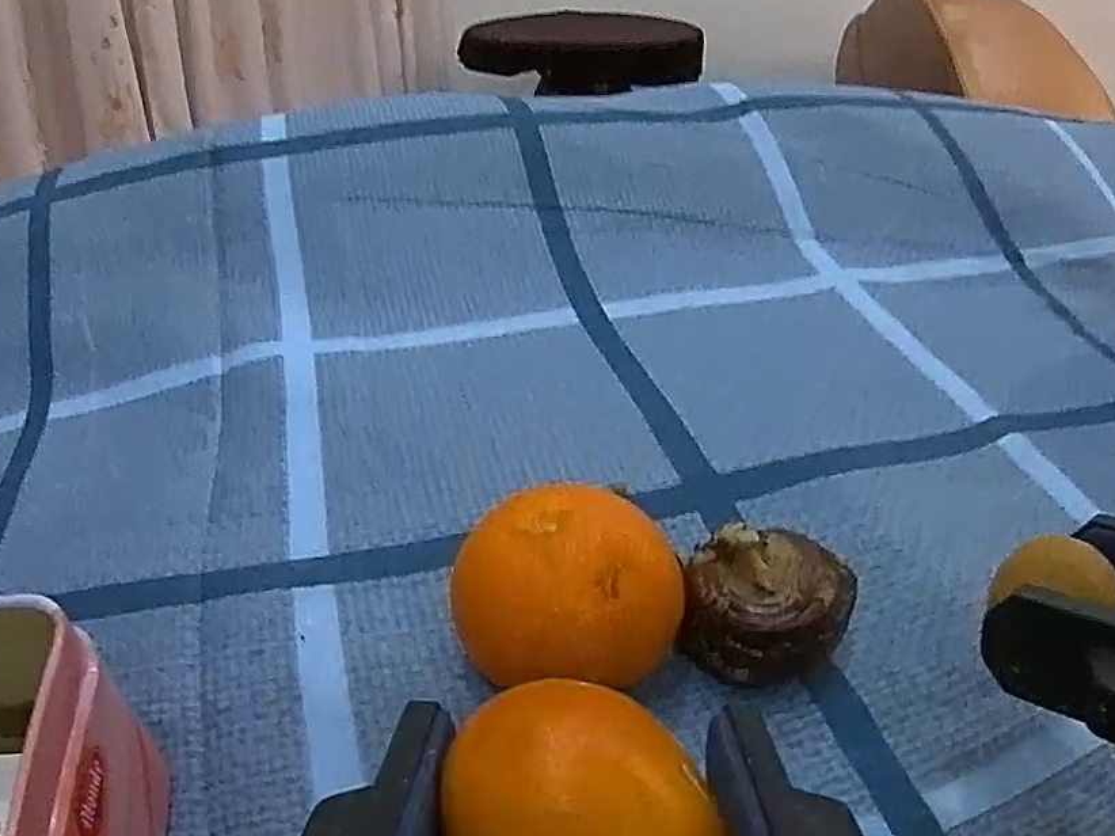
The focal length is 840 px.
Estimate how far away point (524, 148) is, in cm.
32.0
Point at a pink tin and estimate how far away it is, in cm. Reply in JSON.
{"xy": [84, 772], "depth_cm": 11.6}
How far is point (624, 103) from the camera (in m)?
0.341
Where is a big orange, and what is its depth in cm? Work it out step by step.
Position in the image: (569, 585)
Endpoints: (449, 586), (684, 586)
Size in pixels = 684 - 449 = 235 px
Actual size ~ 4.6 cm
Depth = focal length * actual size / size in pixels = 840 * 4.6 / 235 = 16.4 cm
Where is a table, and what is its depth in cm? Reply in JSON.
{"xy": [429, 310], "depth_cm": 29.1}
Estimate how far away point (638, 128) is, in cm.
33.3
